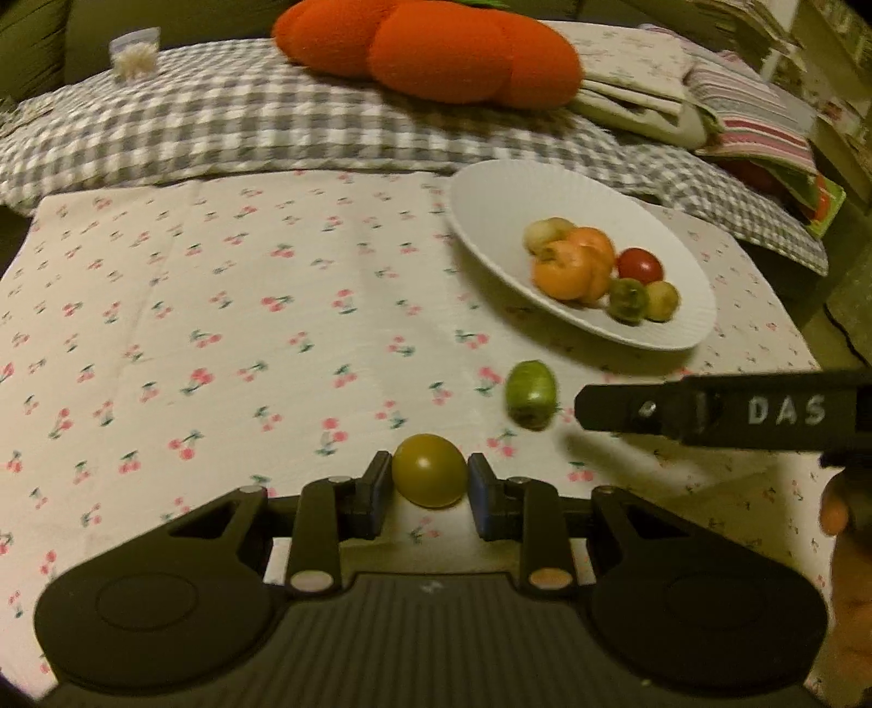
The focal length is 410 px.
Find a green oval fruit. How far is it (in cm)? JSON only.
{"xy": [530, 394], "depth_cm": 18.8}
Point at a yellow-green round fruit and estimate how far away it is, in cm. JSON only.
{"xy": [430, 469], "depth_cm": 14.9}
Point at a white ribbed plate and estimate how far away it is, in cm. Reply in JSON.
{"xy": [490, 196], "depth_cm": 28.2}
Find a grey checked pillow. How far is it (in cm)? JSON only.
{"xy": [245, 126], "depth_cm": 28.0}
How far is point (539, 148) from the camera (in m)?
0.355
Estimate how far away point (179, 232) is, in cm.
24.6
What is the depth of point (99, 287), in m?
0.201
